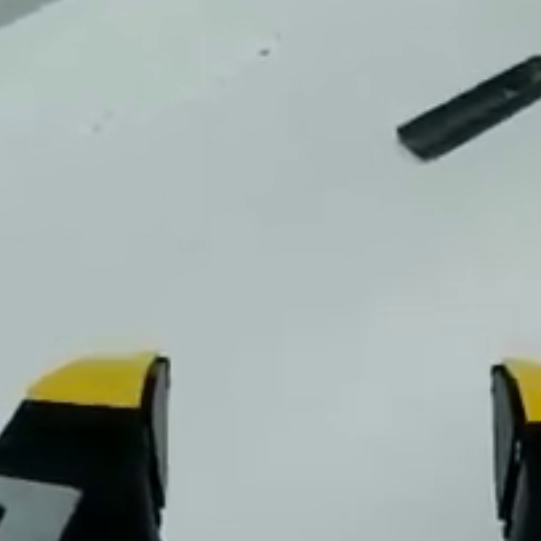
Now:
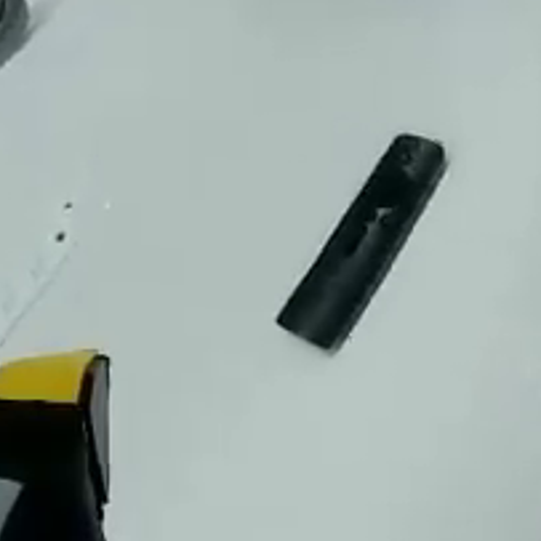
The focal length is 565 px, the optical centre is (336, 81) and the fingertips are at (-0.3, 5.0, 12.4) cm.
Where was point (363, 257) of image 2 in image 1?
[479, 112]
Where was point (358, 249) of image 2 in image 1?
[478, 106]
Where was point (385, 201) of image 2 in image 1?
[510, 87]
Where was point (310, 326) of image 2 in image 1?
[420, 141]
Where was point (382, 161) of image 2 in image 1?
[517, 66]
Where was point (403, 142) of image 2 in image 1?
[539, 60]
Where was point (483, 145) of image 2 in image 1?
out of view
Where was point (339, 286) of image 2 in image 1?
[454, 125]
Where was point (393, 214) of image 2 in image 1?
[512, 96]
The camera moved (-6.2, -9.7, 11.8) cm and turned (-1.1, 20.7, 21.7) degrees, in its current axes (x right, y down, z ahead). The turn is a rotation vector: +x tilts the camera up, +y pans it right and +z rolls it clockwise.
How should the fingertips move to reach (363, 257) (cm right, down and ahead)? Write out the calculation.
Match in image 1: (479, 112)
Lens distortion: small
Without the rotation = (479, 112) rotated by (1.1, -20.7, -21.7) degrees = (276, 85)
Parallax in y = 85 - 257 = -172 px
Pixels from centre = 85 - 81 = 4 px
Depth = (focal length * move down - pixels from centre * move ahead) / parallax = (565 * (-9.7) - 4 * 11.8) / (-172) = (-5480.5 - 47.2) / (-172) = -5527.7 / (-172) = 32.1 cm
Right of the camera: about 1.6 cm
Down from the camera: about 10.3 cm
Offset = (right, down, depth) - fingertips = (1.6, 10.3, 32.1) - (-0.3, 5.0, 12.4) = (1.9, 5.3, 19.7) cm
If I closed now, would that point be between the fingertips? no
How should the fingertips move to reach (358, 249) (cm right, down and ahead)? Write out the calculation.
Match in image 1: (478, 106)
Lens distortion: small
Without the rotation = (478, 106) rotated by (1.1, -20.7, -21.7) degrees = (273, 80)
Parallax in y = 80 - 249 = -169 px
Pixels from centre = 80 - 81 = -1 px
Depth = (focal length * move down - pixels from centre * move ahead) / parallax = (565 * (-9.7) - (-1) * 11.8) / (-169) = (-5480.5 - (-11.8)) / (-169) = -5468.7 / (-169) = 32.4 cm
Right of the camera: about 1.3 cm
Down from the camera: about 9.9 cm
Offset = (right, down, depth) - fingertips = (1.3, 9.9, 32.4) - (-0.3, 5.0, 12.4) = (1.6, 4.9, 20.0) cm
If I closed now, would that point be between the fingertips? no
